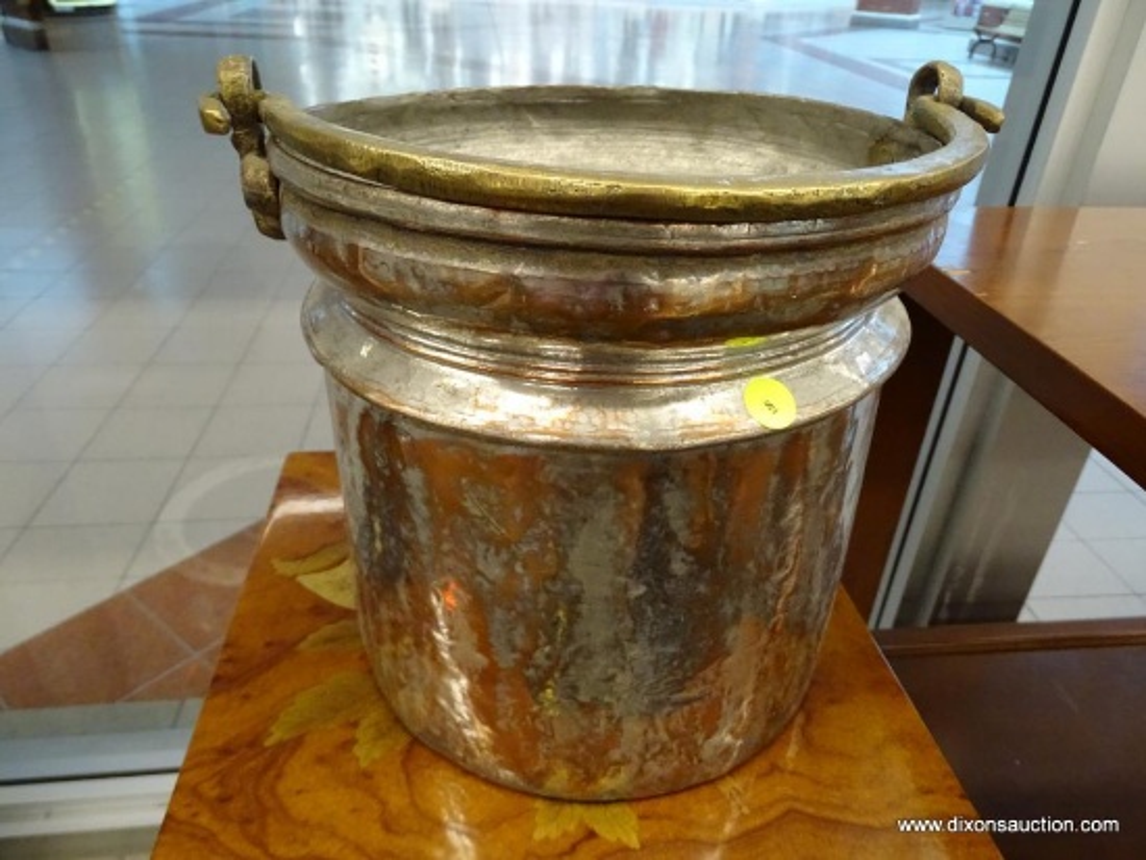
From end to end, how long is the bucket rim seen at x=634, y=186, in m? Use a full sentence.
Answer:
In the real world, the longest dimension of the bucket rim seen at x=634, y=186 is about 0.24 m.
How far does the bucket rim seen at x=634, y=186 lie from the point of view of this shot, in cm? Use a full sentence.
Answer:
Relative to the camera, the bucket rim seen at x=634, y=186 sits at a depth of 43 cm.
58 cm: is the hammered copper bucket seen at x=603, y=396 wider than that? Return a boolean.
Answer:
False
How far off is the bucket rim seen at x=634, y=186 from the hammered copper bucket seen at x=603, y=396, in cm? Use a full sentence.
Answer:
A string stretched from the hammered copper bucket seen at x=603, y=396 to the bucket rim seen at x=634, y=186 would measure 9 cm.
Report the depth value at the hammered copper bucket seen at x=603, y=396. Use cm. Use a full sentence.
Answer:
The hammered copper bucket seen at x=603, y=396 lies at roughly 49 cm from the camera.
